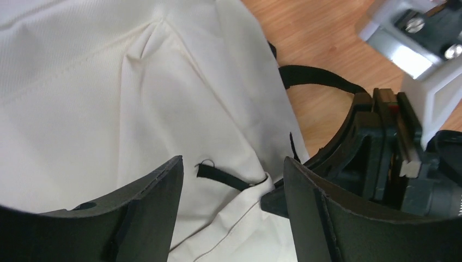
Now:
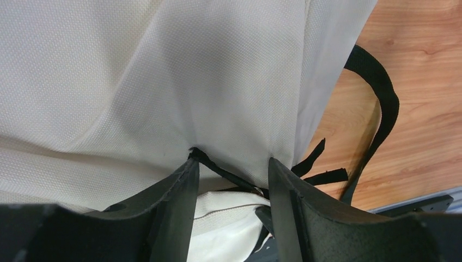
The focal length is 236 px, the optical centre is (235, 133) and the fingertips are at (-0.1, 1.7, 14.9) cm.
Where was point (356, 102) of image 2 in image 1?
[338, 103]
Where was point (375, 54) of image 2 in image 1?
[325, 62]
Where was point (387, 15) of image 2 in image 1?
[315, 35]
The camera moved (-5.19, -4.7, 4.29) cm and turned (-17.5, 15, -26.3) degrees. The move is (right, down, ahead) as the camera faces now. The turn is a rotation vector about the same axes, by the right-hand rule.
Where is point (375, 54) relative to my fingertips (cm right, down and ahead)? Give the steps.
Same point in image 1: (325, 62)
Lens distortion: small
Without the rotation = (325, 62) rotated by (17.5, -15, 26.3) degrees = (306, 23)
Shift in x = 306 - 375 = -69 px
Pixels from centre = 306 - 235 = 71 px
Depth = (focal length * move right - pixels from centre * move ahead) / shift = (236 * (-5.19) - 71 * 4.29) / (-69) = (-1224.84 - 304.59) / (-69) = -1529.43 / (-69) = 22.2 cm
Right of the camera: about 13.3 cm
Down from the camera: about -7.5 cm
Offset = (right, down, depth) - fingertips = (13.3, -7.5, 22.2) - (-0.1, 1.7, 14.9) = (13.4, -9.2, 7.3) cm
Between the fingers? no
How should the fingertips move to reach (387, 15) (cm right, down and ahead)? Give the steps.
Same point in image 1: (315, 35)
Lens distortion: small
Without the rotation = (315, 35) rotated by (17.5, -15, 26.3) degrees = (313, -10)
Shift in x = 313 - 387 = -74 px
Pixels from centre = 313 - 235 = 78 px
Depth = (focal length * move right - pixels from centre * move ahead) / shift = (236 * (-5.19) - 78 * 4.29) / (-74) = (-1224.84 - 334.62) / (-74) = -1559.46 / (-74) = 21.1 cm
Right of the camera: about 13.8 cm
Down from the camera: about -10.7 cm
Offset = (right, down, depth) - fingertips = (13.8, -10.7, 21.1) - (-0.1, 1.7, 14.9) = (13.9, -12.4, 6.2) cm
Between the fingers? no
